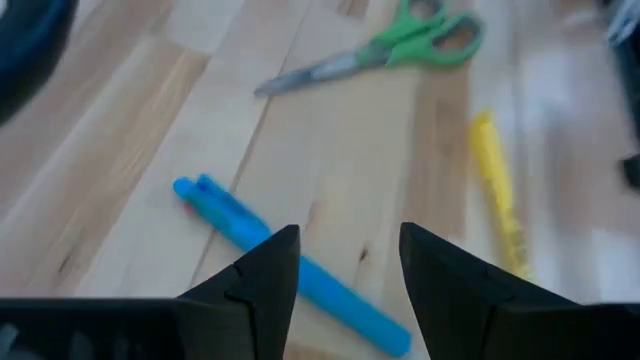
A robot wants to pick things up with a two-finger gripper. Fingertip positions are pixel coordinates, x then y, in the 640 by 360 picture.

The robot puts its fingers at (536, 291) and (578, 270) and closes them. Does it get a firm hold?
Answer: No

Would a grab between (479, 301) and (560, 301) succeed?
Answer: No

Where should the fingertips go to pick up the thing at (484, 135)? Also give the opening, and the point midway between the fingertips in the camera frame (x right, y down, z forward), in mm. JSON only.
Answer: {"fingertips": [[457, 177], [528, 182]], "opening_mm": 52, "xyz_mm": [109, -2, 204]}

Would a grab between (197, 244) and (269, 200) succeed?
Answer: Yes

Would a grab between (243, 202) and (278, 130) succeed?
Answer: No

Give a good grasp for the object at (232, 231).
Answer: [[191, 239], [247, 184]]

